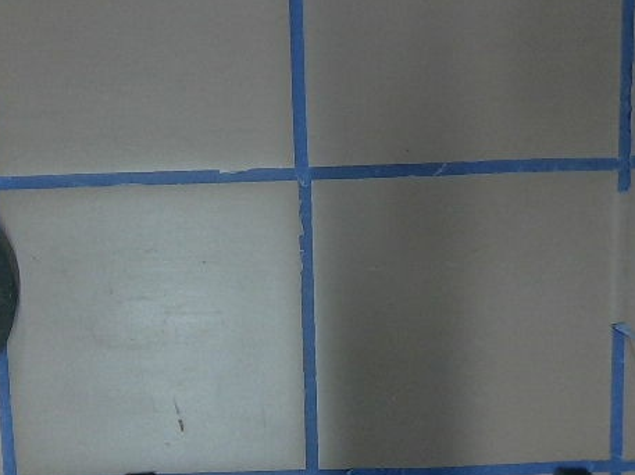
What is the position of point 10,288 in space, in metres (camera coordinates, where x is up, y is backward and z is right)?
(-0.039, -0.486, -0.235)

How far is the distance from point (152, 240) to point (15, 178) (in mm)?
113

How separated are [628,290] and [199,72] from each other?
14.46 inches

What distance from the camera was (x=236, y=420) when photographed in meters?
0.506

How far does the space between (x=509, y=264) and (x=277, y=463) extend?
0.240 meters

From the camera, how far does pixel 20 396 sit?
1.645 ft

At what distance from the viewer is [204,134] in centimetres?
48.5

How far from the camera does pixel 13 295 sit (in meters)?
0.489

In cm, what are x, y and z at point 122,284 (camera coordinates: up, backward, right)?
(-3.6, -49.5, -15.1)

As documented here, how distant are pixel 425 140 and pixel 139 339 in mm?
268

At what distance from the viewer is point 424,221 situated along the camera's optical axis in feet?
1.622

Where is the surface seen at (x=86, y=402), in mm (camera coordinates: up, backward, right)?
(-130, -503, -182)

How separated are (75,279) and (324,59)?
25.4 centimetres

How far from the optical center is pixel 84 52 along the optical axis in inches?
18.81

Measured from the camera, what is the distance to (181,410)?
50.5 cm

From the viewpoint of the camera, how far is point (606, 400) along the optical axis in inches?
20.08

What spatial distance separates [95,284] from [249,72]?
200 mm

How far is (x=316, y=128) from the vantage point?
48.7cm
